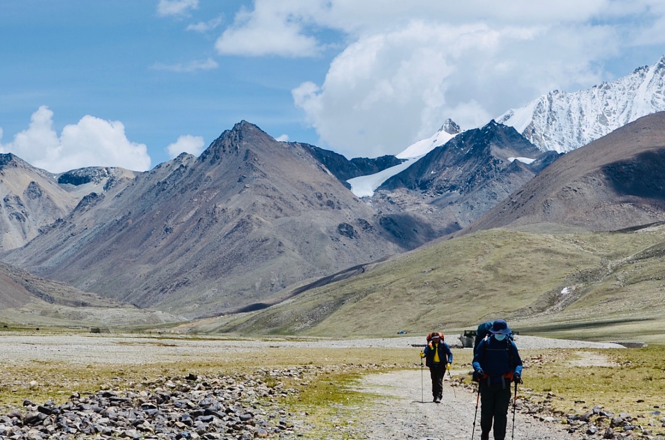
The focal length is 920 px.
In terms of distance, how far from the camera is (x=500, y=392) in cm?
2515

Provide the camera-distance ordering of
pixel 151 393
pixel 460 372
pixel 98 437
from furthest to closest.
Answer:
pixel 460 372, pixel 151 393, pixel 98 437

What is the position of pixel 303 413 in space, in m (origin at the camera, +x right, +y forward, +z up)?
(-0.97, 31.87, -6.61)

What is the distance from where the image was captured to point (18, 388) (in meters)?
38.2

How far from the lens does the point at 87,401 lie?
28.2 meters

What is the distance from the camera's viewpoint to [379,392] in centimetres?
4481

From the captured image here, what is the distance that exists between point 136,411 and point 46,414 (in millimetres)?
3208

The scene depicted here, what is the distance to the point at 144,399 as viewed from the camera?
97.6ft

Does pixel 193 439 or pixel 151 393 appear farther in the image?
pixel 151 393

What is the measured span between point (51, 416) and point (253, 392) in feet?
47.0

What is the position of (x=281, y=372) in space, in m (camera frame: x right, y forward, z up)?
(-2.85, 53.33, -8.72)

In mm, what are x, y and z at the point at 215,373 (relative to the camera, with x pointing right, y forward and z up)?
(-6222, 50786, -8270)

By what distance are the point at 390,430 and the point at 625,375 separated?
30971 mm

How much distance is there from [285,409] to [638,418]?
39.4ft

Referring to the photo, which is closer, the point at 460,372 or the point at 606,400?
the point at 606,400

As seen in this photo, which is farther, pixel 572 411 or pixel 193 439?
pixel 572 411

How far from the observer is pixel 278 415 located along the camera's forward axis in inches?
1201

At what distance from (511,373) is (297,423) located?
23.9 feet

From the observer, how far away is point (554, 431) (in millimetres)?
28198

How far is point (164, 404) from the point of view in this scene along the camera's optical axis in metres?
28.8

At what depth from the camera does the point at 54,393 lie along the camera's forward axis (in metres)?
34.5

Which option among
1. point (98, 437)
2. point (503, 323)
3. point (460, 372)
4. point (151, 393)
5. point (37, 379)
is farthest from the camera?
point (460, 372)

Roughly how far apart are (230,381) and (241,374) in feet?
23.0
